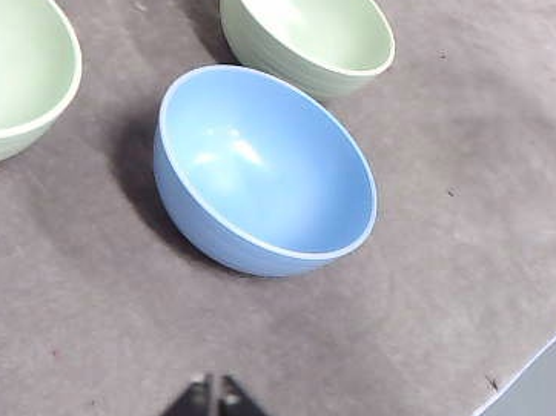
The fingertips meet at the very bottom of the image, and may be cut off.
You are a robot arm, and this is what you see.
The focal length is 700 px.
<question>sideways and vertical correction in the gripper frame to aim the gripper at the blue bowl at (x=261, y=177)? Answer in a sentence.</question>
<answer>Move 3.0 centimeters right and 3.5 centimeters down.</answer>
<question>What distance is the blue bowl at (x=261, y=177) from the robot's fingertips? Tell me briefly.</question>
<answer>Around 32.4 centimeters to the blue bowl.</answer>
